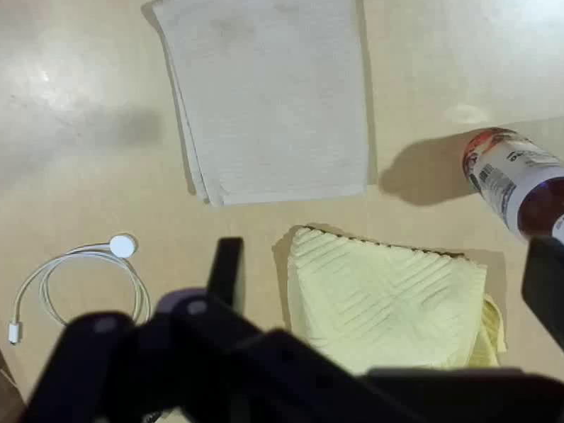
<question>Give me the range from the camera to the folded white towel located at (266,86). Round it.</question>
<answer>51 cm</answer>
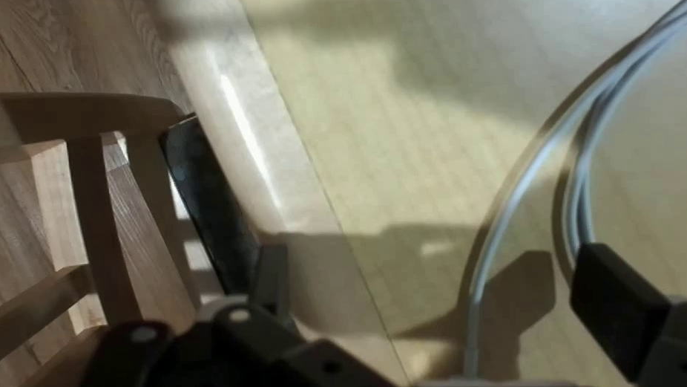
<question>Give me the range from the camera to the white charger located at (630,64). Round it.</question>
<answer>16 cm</answer>
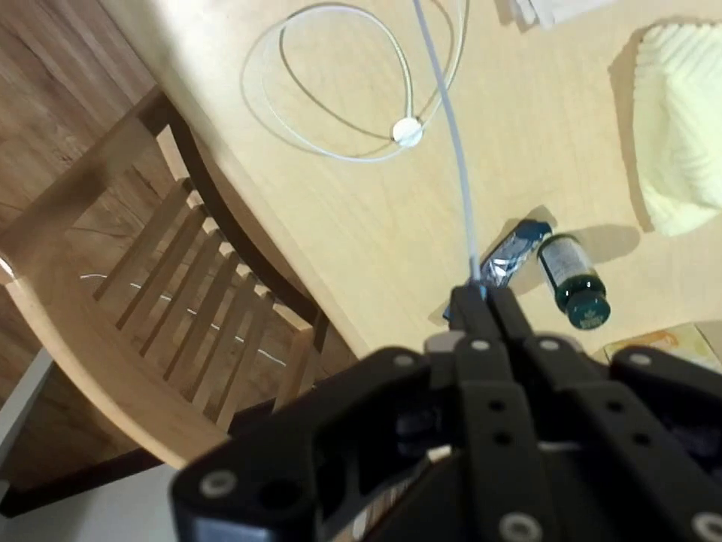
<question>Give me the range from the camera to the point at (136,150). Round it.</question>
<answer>66 cm</answer>
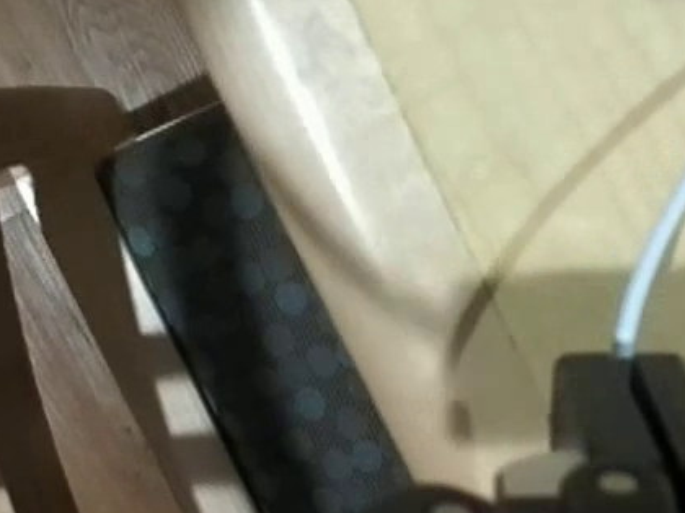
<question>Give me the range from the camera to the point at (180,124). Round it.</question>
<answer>53 cm</answer>
